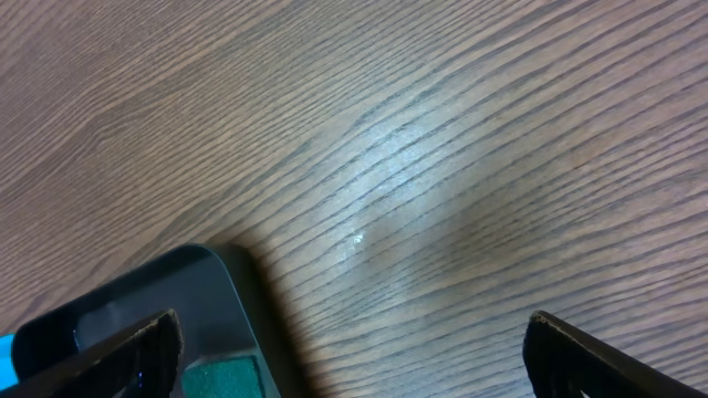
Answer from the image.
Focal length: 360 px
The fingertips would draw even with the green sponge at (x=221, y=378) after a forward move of 9.9 cm.
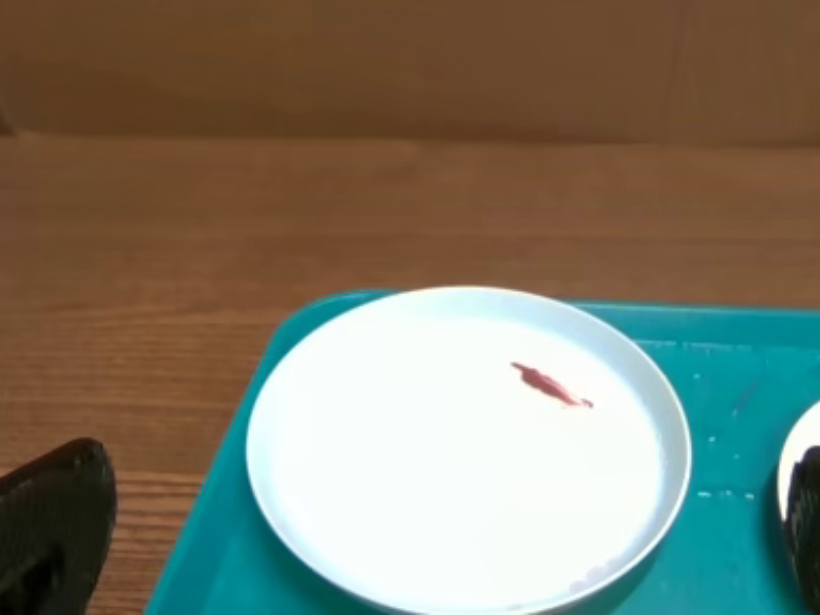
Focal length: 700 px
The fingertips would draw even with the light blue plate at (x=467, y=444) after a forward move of 16.4 cm.
